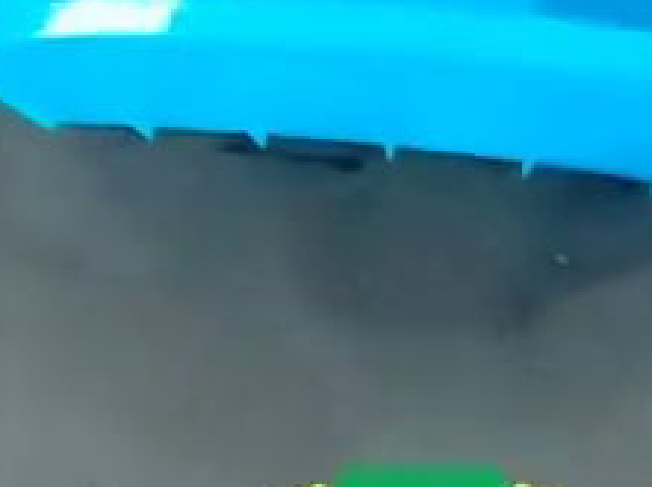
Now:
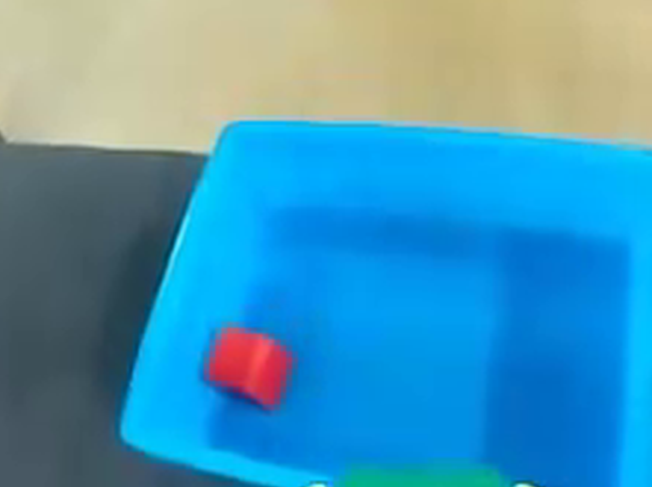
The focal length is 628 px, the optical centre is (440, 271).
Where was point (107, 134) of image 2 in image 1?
out of view
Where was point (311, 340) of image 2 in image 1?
out of view
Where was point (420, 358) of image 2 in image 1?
out of view
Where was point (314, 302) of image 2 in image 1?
out of view
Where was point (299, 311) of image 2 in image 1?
out of view
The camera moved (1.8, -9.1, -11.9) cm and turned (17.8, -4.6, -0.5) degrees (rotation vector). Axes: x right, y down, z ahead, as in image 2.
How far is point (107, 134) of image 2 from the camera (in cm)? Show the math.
Same point in image 1: out of view, so can't triangulate
Estimated depth ≈ 140.4 cm
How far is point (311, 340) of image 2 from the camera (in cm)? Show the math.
Same point in image 1: out of view, so can't triangulate
Estimated depth ≈ 32.1 cm
